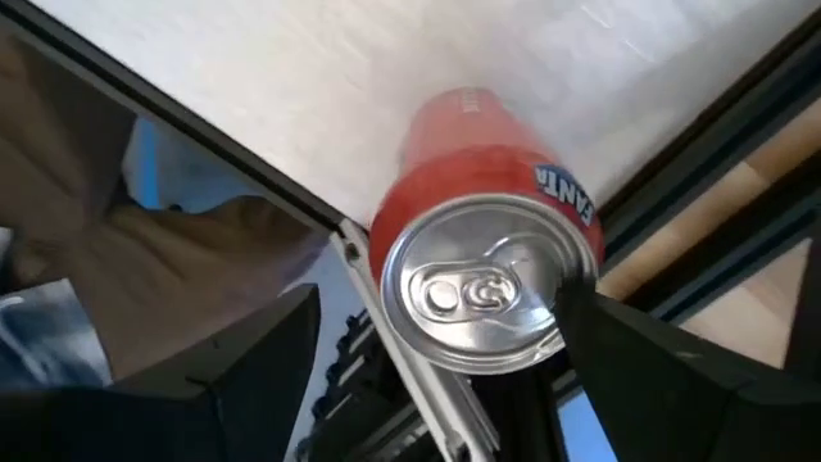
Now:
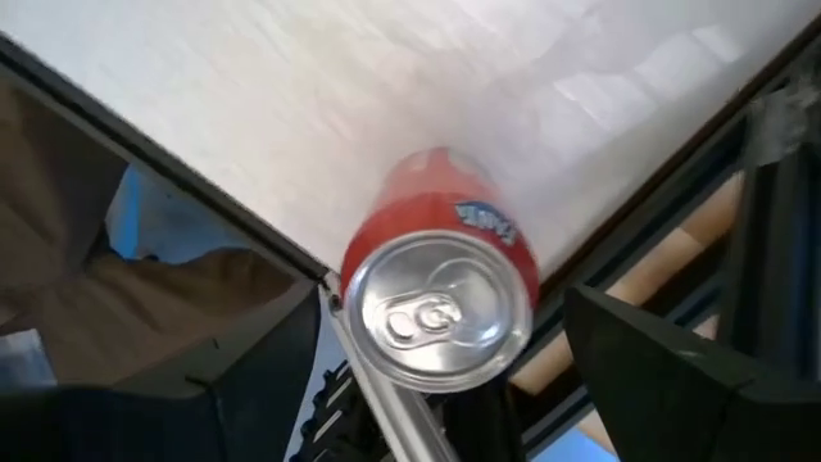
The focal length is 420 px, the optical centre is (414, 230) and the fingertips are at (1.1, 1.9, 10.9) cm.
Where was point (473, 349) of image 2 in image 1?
[525, 330]
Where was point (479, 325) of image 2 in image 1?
[535, 305]
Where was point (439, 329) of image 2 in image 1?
[488, 307]
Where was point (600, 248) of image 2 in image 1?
[648, 188]
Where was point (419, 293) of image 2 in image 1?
[469, 263]
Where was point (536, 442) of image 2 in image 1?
[567, 390]
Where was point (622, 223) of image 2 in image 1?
[675, 160]
